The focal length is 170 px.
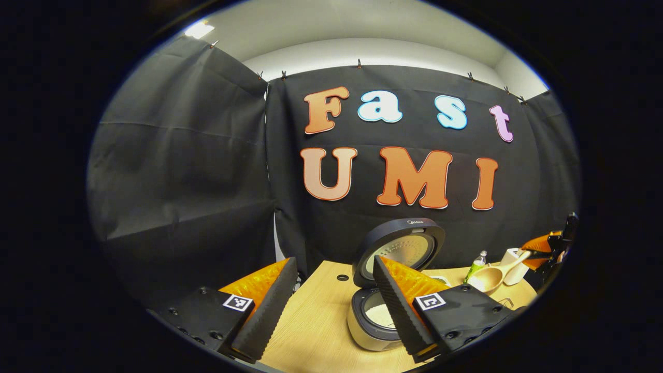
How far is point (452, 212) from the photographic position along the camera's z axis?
2.235 ft

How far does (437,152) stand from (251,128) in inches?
40.96

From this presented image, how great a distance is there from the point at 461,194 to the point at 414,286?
845 millimetres

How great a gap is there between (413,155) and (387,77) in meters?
0.58

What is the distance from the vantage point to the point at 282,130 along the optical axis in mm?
963

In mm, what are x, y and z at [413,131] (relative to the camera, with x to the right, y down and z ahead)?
(418, -333, 729)

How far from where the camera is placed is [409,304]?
0.06 m

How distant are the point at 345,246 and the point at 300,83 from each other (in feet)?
4.05

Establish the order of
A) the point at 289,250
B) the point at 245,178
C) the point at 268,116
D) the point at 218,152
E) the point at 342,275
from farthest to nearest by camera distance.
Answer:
the point at 289,250 > the point at 268,116 > the point at 245,178 > the point at 342,275 > the point at 218,152

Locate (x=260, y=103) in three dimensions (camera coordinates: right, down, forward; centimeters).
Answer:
(-48.0, -64.9, 90.7)

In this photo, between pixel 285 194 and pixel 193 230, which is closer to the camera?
pixel 193 230

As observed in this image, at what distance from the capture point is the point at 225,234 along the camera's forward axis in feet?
2.08

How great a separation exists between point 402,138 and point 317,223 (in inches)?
28.21

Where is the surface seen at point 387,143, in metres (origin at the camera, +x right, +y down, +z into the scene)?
(0.277, -0.259, 0.771)

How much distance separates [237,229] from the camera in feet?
2.32

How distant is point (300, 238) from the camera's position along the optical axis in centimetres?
105.8

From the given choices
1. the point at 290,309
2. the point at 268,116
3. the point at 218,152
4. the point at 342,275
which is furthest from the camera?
the point at 268,116

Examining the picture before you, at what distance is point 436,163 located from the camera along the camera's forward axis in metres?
0.70

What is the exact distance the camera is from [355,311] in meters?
0.30

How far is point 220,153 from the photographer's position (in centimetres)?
63.5

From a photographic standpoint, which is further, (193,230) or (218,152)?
(218,152)

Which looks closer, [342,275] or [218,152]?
[218,152]

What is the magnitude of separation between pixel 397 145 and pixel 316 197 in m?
0.54
